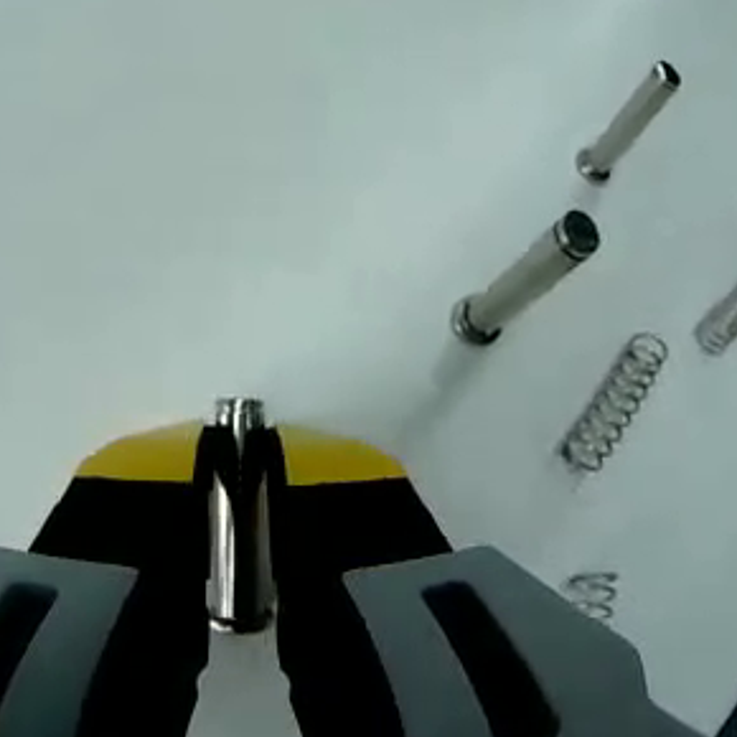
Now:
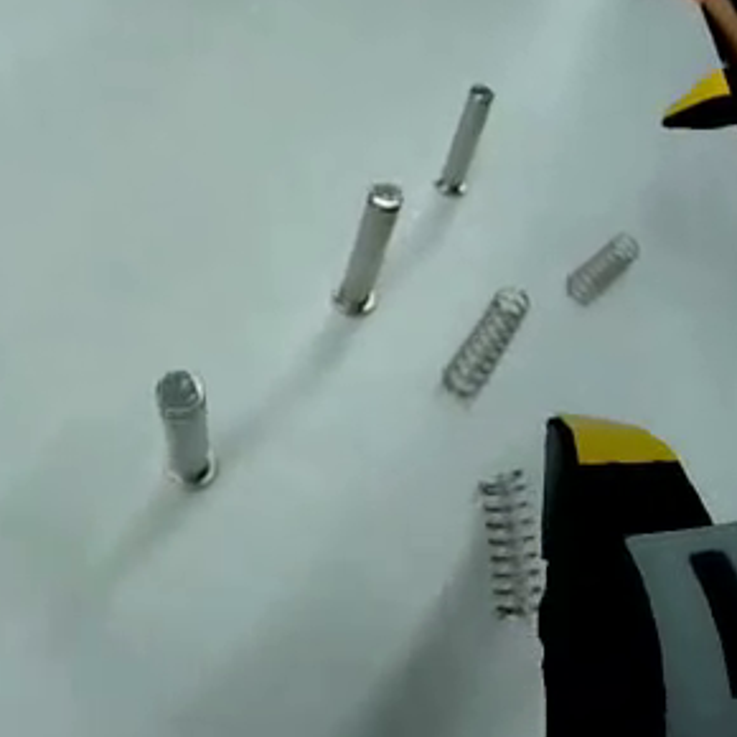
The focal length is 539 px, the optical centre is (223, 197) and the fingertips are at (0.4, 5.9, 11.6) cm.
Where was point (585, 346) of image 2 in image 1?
[711, 414]
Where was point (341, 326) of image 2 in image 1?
[462, 358]
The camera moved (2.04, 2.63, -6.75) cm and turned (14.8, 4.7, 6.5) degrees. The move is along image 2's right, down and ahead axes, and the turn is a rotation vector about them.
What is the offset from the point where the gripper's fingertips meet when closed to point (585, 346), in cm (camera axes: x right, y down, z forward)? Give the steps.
Match in image 1: (711, 414)
Lens distortion: too large to triangulate
Depth by eye: about 18.9 cm
Right of the camera: about 15.7 cm
Down from the camera: about 6.5 cm
Offset = (right, down, depth) - fingertips = (15.7, 6.5, 18.9) - (0.4, 5.9, 11.6) = (15.3, 0.6, 7.3) cm
Would the fingertips close on that exact spot? no
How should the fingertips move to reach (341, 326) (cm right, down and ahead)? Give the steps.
Match in image 1: (462, 358)
Lens distortion: large, but it mostly cancels out here
Without the rotation = (462, 358) rotated by (-14.8, -4.7, -6.5) degrees = (460, 487)
Disparity in y = 487 - 326 = 161 px
Pixels from centre = 487 - 197 = 290 px
Depth = (focal length * move down - pixels from centre * move ahead) / disparity = (539 * 2.63 - 290 * (-6.75)) / 161 = (1417.57 - (-1957.5)) / 161 = 3375.07 / 161 = 21.0 cm
Right of the camera: about 4.8 cm
Down from the camera: about 5.2 cm
Offset = (right, down, depth) - fingertips = (4.8, 5.2, 21.0) - (0.4, 5.9, 11.6) = (4.4, -0.7, 9.4) cm
Would the fingertips close on that exact spot? no
